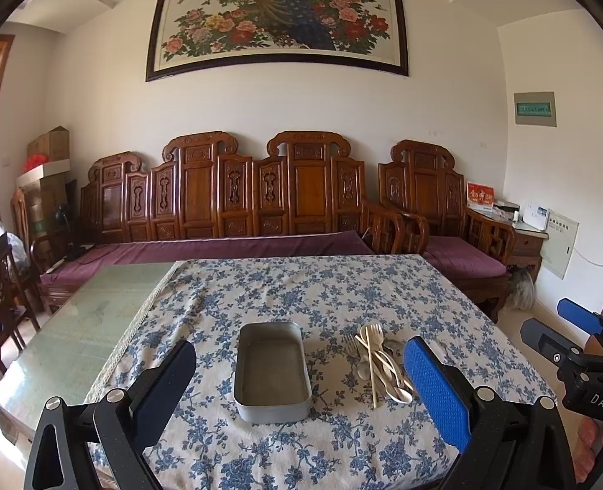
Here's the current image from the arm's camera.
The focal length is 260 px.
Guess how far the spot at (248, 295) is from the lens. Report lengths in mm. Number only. 713
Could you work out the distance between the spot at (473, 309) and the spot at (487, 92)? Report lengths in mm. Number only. 2006
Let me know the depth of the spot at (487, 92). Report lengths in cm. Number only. 145.0
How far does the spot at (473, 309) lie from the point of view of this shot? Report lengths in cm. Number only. 62.9
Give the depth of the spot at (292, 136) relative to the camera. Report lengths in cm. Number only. 152.0
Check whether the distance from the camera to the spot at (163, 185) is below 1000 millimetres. Nope.
